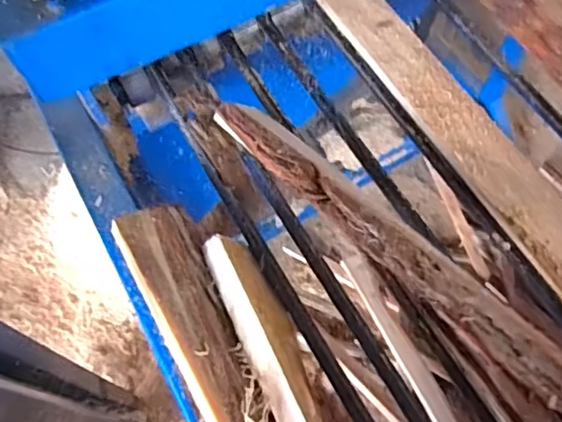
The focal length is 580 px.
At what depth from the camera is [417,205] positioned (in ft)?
4.375

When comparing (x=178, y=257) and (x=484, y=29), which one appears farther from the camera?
(x=484, y=29)

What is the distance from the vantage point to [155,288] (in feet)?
1.401

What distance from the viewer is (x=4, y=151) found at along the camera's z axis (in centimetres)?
154.4

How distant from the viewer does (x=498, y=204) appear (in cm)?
47.1

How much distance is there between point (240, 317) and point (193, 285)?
0.044 metres

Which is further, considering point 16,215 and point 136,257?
point 16,215

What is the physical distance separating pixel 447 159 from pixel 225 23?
0.223 meters

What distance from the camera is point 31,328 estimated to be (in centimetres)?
139.1

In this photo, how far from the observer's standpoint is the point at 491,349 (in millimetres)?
361

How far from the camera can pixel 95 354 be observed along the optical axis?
1310 millimetres

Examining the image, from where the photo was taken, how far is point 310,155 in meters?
0.480

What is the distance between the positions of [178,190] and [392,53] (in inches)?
13.34

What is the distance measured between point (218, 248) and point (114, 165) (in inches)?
5.56

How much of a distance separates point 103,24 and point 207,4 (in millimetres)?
81

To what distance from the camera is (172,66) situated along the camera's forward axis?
0.581 m

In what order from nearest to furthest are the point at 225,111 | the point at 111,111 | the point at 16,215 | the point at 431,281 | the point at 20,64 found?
1. the point at 431,281
2. the point at 20,64
3. the point at 225,111
4. the point at 111,111
5. the point at 16,215

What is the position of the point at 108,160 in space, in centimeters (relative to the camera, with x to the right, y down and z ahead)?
(-15.4, -4.6, 52.7)

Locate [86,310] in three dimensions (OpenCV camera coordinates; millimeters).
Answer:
(-433, 219, 1346)

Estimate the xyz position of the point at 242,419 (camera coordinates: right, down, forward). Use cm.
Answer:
(-2.4, 13.1, 38.2)

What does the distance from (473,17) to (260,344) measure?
0.398 m

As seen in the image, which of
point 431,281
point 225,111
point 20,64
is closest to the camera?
point 431,281

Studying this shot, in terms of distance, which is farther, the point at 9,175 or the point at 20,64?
the point at 9,175
